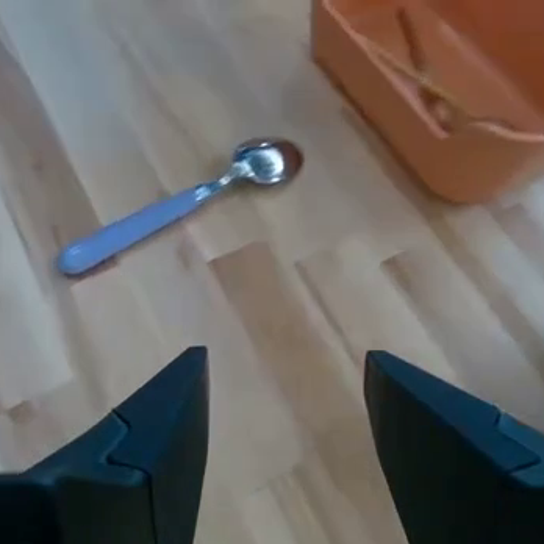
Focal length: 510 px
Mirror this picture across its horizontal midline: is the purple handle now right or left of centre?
left
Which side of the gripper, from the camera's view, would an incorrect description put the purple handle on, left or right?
right
